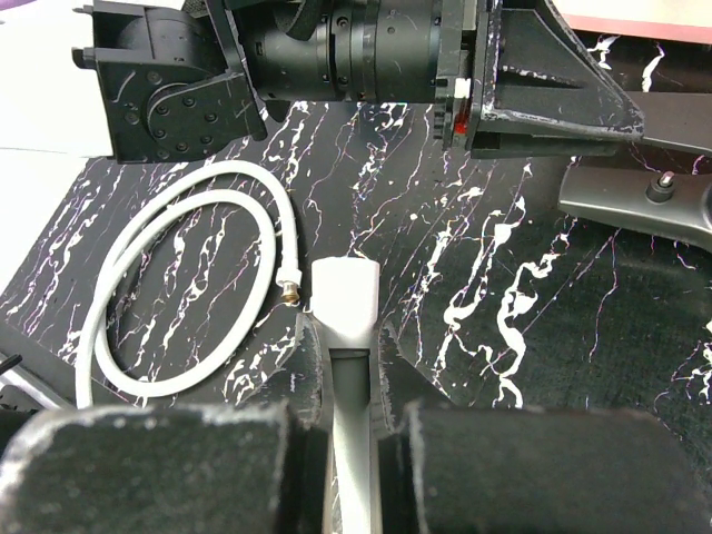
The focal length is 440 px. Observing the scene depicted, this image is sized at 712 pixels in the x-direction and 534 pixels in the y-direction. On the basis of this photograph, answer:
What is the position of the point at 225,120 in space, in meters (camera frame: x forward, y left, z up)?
(0.228, 0.071, 0.079)

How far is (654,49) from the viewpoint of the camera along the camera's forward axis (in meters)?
0.357

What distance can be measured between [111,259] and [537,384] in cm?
50.1

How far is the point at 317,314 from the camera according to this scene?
13.9 centimetres

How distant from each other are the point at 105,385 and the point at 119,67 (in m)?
0.388

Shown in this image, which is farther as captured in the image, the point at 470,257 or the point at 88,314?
the point at 88,314

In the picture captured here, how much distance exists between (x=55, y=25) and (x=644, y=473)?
265 mm

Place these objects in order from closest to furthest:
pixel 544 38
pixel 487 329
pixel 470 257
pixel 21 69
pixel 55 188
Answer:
pixel 21 69
pixel 544 38
pixel 487 329
pixel 470 257
pixel 55 188

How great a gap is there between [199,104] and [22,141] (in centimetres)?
8.4

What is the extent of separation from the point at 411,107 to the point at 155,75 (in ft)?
0.974

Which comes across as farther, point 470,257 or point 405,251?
point 405,251

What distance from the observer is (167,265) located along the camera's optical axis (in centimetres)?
50.6

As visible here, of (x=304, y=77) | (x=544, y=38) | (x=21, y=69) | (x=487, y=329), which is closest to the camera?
(x=21, y=69)

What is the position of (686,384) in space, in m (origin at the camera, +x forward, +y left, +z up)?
(0.258, -0.195, -0.067)

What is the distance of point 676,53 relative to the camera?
348mm

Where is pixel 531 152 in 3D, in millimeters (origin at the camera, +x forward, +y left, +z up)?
(250, -98, 68)

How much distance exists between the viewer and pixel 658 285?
0.936 ft

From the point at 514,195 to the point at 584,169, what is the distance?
63mm

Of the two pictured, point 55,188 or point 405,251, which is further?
point 55,188

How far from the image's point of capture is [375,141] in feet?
1.468

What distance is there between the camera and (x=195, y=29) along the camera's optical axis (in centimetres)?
23.1

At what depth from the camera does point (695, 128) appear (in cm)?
21.1

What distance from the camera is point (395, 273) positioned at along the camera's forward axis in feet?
1.226
